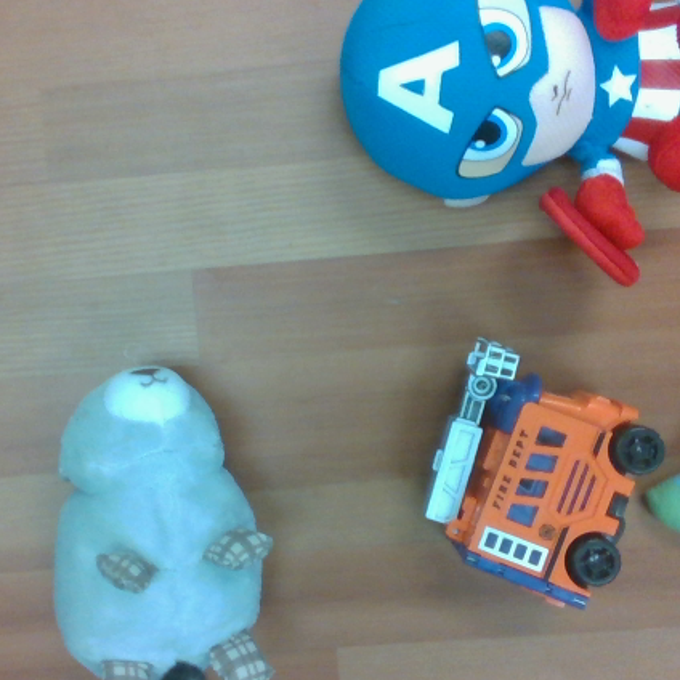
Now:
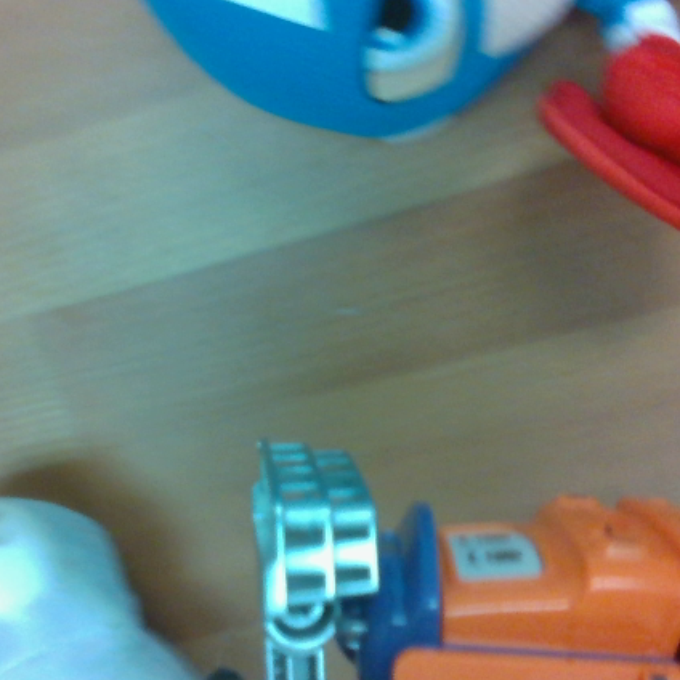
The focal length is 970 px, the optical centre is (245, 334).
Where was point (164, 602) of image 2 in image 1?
[234, 466]
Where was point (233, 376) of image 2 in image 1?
[304, 329]
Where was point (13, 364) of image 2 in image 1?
[169, 299]
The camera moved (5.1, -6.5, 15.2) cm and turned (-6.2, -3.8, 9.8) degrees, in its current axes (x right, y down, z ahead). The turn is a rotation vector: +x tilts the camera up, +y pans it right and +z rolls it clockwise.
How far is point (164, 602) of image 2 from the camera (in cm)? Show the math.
Match in image 1: (234, 466)
Lens distortion: small
Without the rotation = (234, 466) rotated by (6.2, 3.8, -9.8) degrees = (312, 355)
Shift in y = 355 - 602 = -247 px
Pixels from centre = 355 - 334 = 21 px
Depth = (focal length × move down - pixels from centre × move ahead) / shift = (970 × (-6.5) - 21 × 15.2) / (-247) = (-6305 - 319.2) / (-247) = -6624.2 / (-247) = 26.8 cm
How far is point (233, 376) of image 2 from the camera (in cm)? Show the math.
Match in image 1: (304, 329)
Lens distortion: small
Without the rotation = (304, 329) rotated by (6.2, 3.8, -9.8) degrees = (359, 208)
Shift in y = 208 - 376 = -168 px
Pixels from centre = 208 - 334 = -126 px
Depth = (focal length × move down - pixels from centre × move ahead) / shift = (970 × (-6.5) - (-126) × 15.2) / (-168) = (-6305 - (-1915.2)) / (-168) = -4389.8 / (-168) = 26.1 cm
